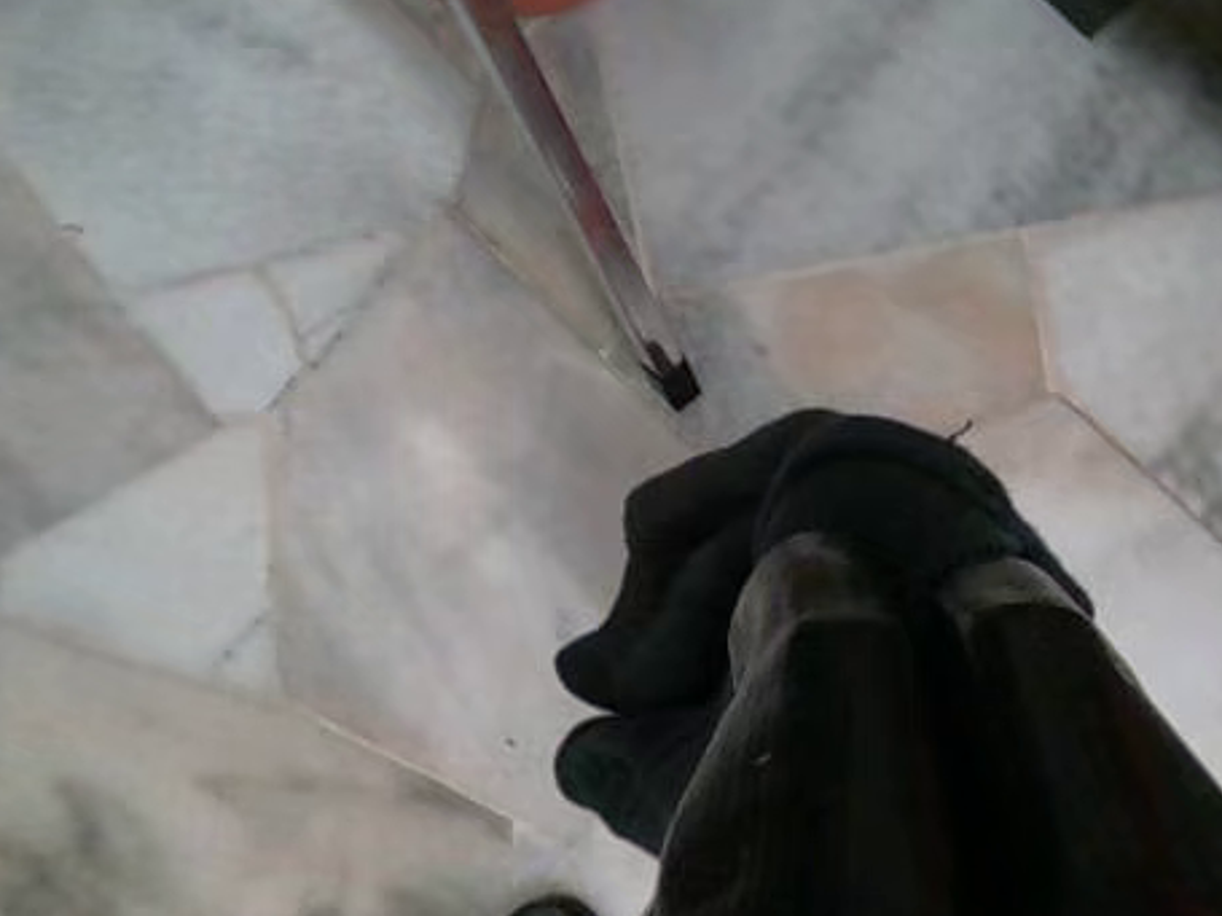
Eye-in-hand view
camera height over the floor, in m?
0.684 m
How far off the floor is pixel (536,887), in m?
0.000 m
